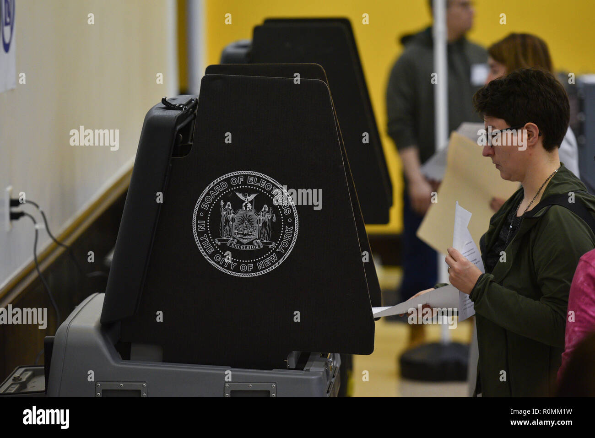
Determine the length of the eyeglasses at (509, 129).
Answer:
12.4 centimetres
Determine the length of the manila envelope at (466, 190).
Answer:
35.8 centimetres
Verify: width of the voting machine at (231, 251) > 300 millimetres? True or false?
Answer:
true
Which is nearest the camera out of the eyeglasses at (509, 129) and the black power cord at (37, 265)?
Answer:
the eyeglasses
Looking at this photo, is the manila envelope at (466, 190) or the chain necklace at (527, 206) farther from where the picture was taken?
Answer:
the manila envelope
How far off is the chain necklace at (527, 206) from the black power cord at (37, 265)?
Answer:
178.4 centimetres
